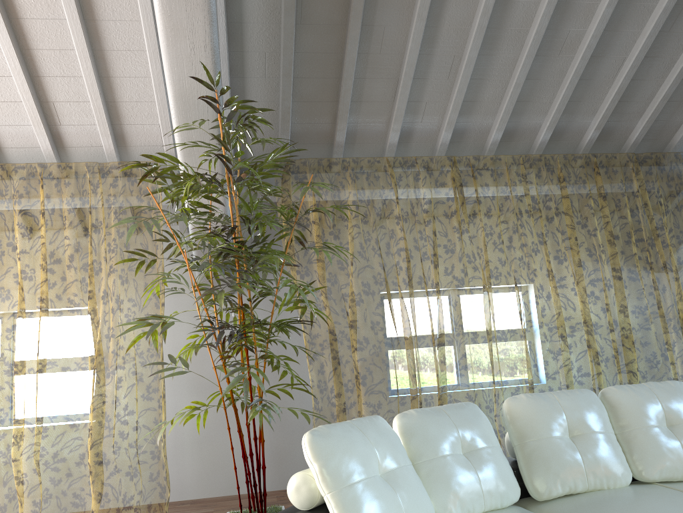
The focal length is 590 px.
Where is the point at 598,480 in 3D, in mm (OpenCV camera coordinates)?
(1053, 916, 2422)

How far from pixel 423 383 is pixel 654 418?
639 cm

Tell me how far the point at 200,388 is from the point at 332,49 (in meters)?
2.92

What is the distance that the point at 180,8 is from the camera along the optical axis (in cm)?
302

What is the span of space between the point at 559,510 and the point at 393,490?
2.39ft

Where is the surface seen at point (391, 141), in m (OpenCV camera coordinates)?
(0.40, -0.91, 4.65)

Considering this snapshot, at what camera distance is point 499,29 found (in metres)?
4.04

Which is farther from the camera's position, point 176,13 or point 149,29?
point 149,29

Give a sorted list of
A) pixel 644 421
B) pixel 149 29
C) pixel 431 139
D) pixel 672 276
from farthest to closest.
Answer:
pixel 672 276 → pixel 431 139 → pixel 149 29 → pixel 644 421

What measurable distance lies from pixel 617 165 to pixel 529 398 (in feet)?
27.8

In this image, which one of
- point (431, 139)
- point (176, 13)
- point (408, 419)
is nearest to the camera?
point (408, 419)

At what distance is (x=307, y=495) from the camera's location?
6.46 ft

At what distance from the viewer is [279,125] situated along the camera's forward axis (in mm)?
4382

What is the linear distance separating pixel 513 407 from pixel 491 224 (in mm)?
8021

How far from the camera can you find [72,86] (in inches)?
156

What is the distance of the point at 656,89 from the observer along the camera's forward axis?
4.68m

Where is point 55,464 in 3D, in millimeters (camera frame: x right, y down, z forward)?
(-5153, 3746, 10664)

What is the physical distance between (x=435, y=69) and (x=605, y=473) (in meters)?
2.90

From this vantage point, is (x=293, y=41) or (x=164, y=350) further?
(x=164, y=350)

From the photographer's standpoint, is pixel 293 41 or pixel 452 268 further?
pixel 452 268

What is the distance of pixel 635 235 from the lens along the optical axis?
9.45 meters

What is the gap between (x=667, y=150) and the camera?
5213mm

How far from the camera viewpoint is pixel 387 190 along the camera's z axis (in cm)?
1045
